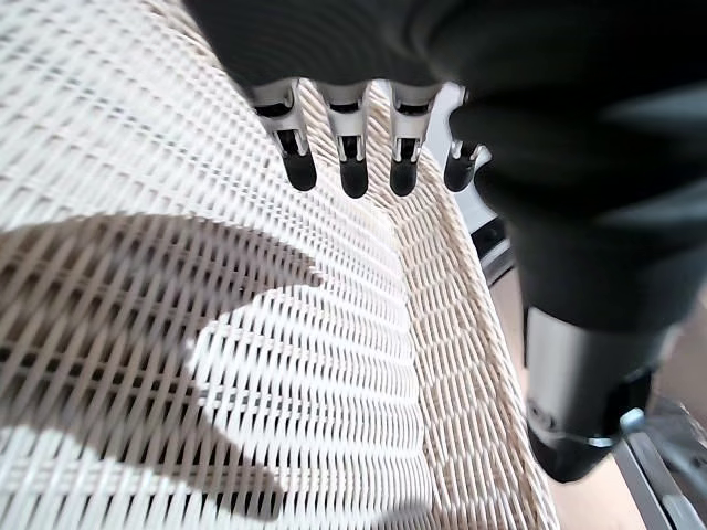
From where this photo was taken, how far away is the spot at pixel (193, 192)?
Answer: 16.3 cm
How much further from the camera does the spot at pixel (32, 29) appear to be than the spot at pixel (218, 45)?
Answer: 6.2 cm
Which is nearer to the camera, would you say: the spot at pixel (460, 409) or the spot at pixel (375, 481)?
Answer: the spot at pixel (375, 481)
Checking: how far is the spot at pixel (417, 286) from my camera right now?
Answer: 27.6 cm
From where this photo was taken, how far away is the spot at pixel (150, 350)?
Answer: 12.0 cm
